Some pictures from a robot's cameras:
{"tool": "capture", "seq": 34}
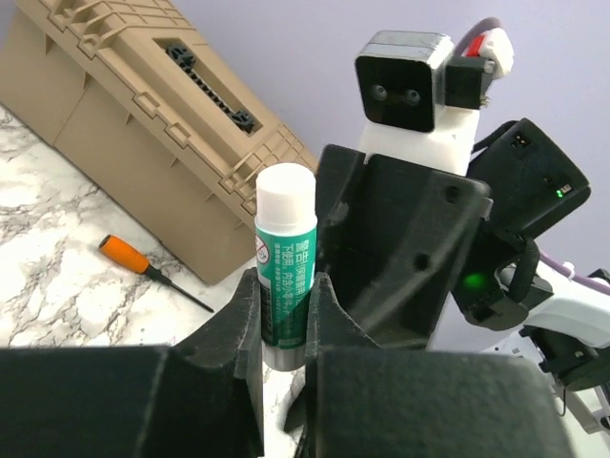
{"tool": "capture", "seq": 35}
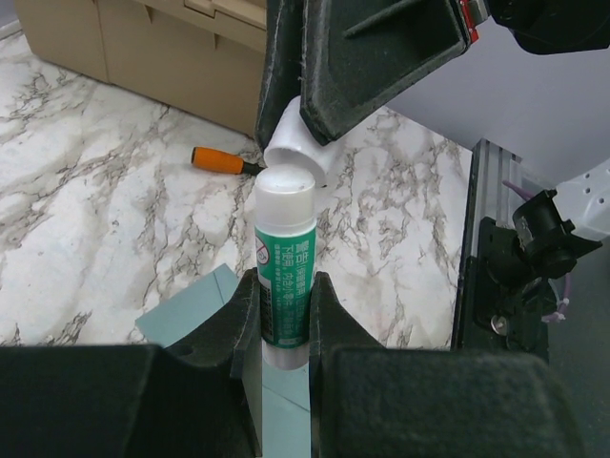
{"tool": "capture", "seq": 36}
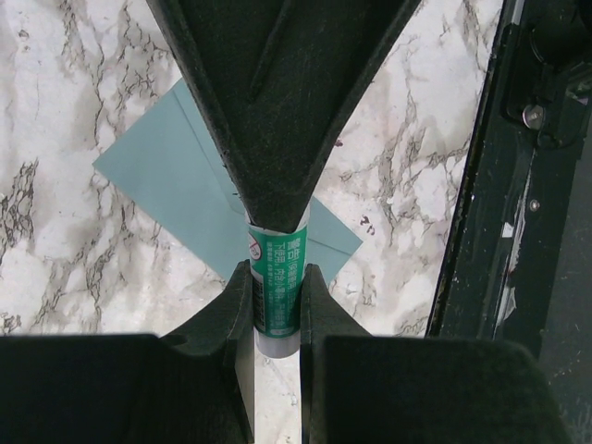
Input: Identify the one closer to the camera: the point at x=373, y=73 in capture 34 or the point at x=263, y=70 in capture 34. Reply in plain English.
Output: The point at x=373, y=73 in capture 34.
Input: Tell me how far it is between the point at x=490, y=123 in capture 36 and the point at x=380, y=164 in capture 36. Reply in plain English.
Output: Estimated: 0.141 m.
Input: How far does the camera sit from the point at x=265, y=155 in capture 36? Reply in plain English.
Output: 0.091 m or so.
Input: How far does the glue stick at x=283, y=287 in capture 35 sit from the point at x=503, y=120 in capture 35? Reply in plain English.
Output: I get 0.717 m.
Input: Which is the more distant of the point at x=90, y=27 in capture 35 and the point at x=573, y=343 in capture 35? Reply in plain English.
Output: That's the point at x=573, y=343 in capture 35.
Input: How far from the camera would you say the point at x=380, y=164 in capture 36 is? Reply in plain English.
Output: That's 0.360 m.
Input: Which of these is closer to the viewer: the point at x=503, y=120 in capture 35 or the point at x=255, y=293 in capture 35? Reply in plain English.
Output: I'd say the point at x=255, y=293 in capture 35.
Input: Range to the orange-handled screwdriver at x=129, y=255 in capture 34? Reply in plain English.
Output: It's about 0.494 m away.
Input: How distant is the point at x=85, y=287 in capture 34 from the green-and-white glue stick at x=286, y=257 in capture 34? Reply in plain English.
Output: My estimate is 0.428 m.
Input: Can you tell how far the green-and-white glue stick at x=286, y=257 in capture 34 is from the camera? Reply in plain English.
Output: The green-and-white glue stick at x=286, y=257 in capture 34 sits about 0.115 m away.
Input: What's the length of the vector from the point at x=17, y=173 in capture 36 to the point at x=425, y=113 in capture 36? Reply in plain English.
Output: Roughly 0.374 m.
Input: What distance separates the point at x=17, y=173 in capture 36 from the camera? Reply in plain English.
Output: The depth is 0.286 m.
